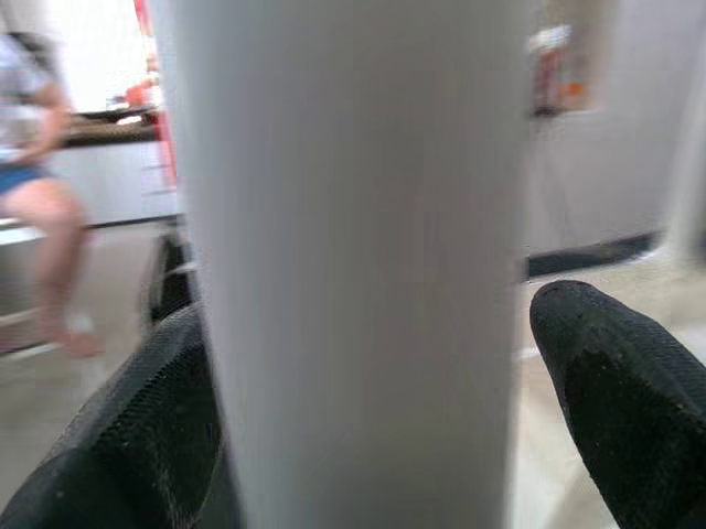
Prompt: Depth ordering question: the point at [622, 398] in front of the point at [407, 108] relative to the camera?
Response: No

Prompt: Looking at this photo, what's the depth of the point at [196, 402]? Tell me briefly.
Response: It's 3 inches away.

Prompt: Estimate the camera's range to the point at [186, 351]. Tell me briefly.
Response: That's 3 inches.

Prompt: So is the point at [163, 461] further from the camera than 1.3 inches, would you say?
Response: Yes

